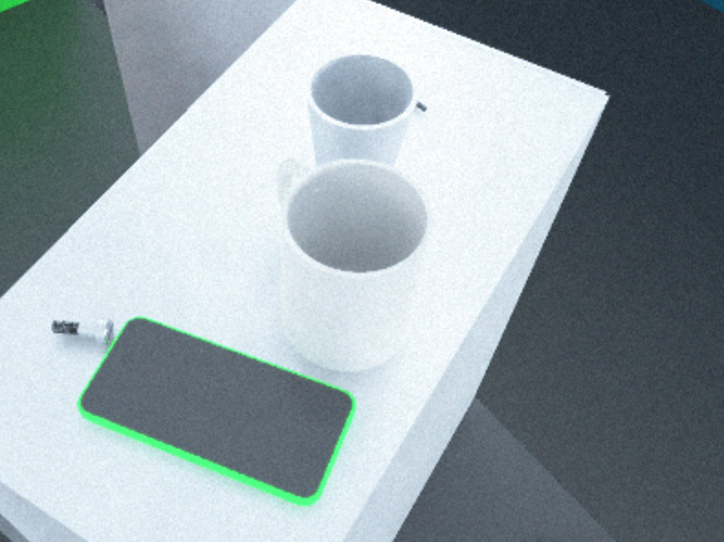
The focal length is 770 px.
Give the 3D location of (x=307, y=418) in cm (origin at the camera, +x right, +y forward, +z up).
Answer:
(-3.0, 40.8, -7.9)

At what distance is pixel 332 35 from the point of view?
0.60 m

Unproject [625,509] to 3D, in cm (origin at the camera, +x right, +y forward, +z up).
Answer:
(63.4, 188.5, -57.7)

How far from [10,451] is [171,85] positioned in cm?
50.2

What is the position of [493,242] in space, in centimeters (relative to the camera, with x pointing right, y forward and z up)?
(8.2, 49.8, 1.7)

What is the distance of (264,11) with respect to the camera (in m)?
0.68

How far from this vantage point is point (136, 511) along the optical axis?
378 millimetres

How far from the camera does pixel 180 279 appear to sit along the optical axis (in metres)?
0.46

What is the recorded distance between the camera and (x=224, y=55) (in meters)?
0.74

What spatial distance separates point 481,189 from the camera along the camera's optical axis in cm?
52.3

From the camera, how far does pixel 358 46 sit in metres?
0.60

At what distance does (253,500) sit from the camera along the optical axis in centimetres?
38.7

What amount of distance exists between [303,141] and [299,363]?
0.17 metres

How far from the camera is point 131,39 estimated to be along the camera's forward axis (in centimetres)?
77.4
